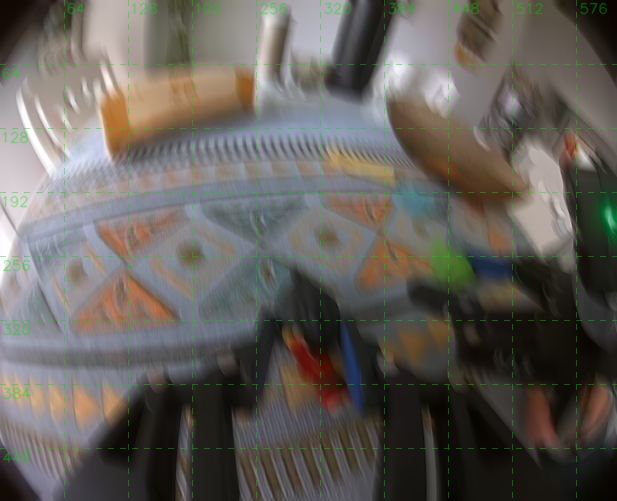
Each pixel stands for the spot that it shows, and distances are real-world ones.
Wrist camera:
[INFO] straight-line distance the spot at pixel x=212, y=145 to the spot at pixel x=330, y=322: 23.1cm
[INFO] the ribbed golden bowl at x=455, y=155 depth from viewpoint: 20.0cm
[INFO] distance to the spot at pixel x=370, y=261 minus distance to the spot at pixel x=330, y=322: 6.4cm
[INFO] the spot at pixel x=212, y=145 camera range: 23.1cm
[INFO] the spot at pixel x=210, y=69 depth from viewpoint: 20.4cm
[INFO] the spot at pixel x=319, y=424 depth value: 10.1cm
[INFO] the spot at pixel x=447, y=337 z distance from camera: 14.5cm
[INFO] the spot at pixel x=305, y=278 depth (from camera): 12.6cm
